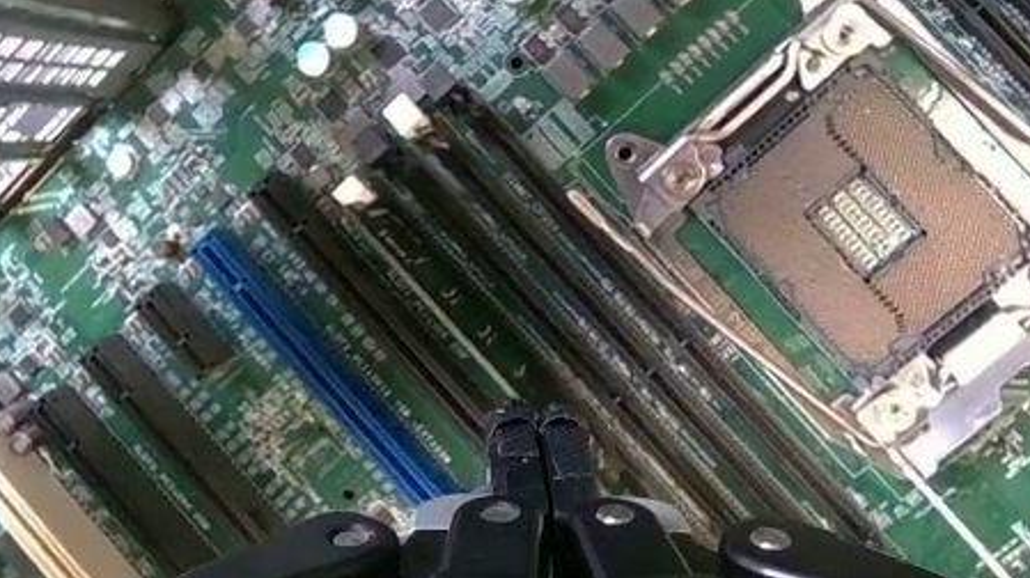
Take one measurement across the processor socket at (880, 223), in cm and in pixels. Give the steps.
Actual size ≈ 8.5 cm
Edge pixels: (746, 75), (1017, 374)
Apparent size = √((1017 - 746)² + (374 - 75)²) = 404 px
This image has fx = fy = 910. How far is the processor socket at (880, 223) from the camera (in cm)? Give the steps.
Depth = focal length · actual size / apparent size = 910 · 8.5 / 404 = 19.1 cm
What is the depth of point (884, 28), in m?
0.20
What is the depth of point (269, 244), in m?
0.22
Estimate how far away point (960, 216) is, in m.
0.20
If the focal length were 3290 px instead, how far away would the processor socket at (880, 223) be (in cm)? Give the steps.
Depth = focal length · actual size / apparent size = 3290 · 8.5 / 404 = 69.2 cm
